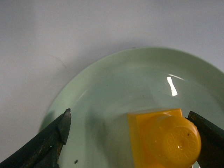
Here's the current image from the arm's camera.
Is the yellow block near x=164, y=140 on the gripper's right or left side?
Right

